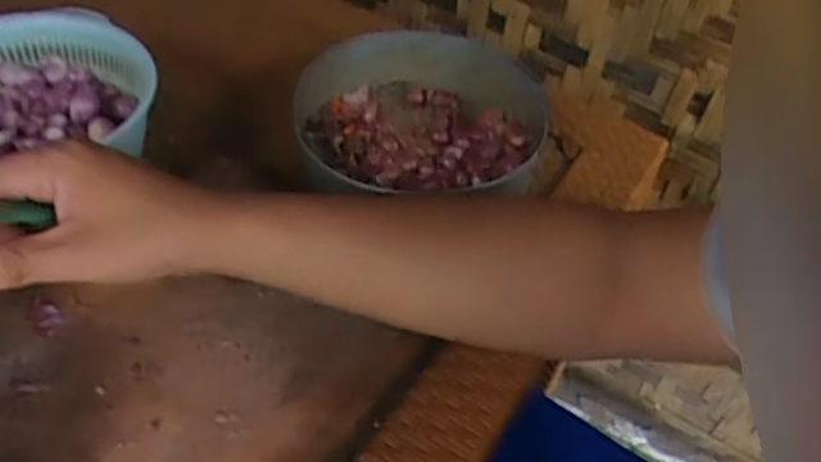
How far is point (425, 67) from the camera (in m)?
0.592
